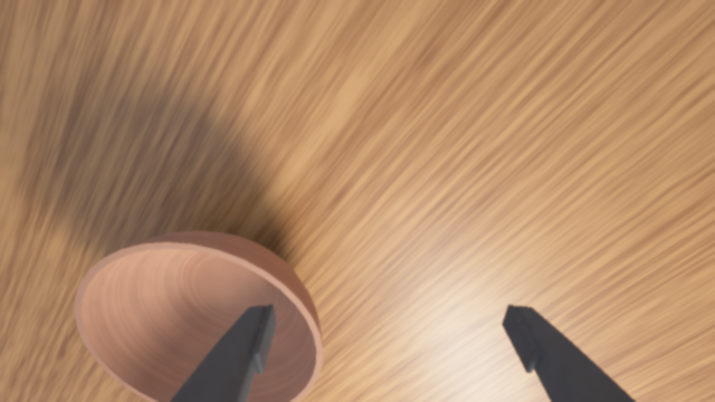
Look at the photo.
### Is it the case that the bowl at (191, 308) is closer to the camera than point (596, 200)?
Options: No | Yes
No

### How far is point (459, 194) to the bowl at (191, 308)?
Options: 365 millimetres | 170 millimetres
170 millimetres

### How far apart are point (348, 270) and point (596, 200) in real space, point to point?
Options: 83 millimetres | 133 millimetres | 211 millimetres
133 millimetres

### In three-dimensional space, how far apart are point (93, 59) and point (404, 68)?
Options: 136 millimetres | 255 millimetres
136 millimetres

